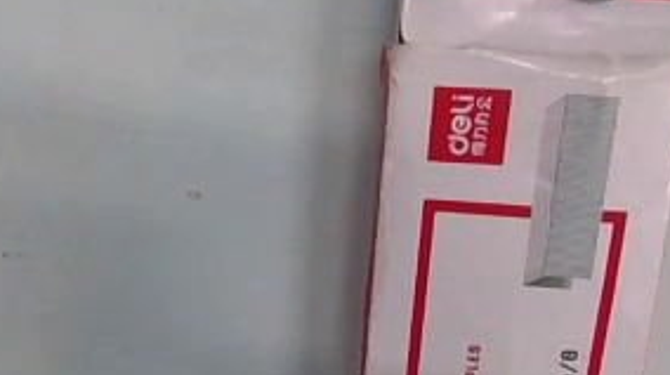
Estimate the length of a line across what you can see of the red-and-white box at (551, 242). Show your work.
Actual size ~ 3.7 cm
Edges: (379, 227), (661, 252)
Size in the image = sqrt((661 - 379)**2 + (252 - 227)**2) = 283 px
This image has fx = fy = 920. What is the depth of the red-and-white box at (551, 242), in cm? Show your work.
Depth = focal length * actual size / size in the image = 920 * 3.7 / 283 = 12.0 cm
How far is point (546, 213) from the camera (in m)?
0.121
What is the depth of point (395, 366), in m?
0.134
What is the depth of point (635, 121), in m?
0.115
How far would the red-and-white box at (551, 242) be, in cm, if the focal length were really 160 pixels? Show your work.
Depth = focal length * actual size / size in the image = 160 * 3.7 / 283 = 2.1 cm
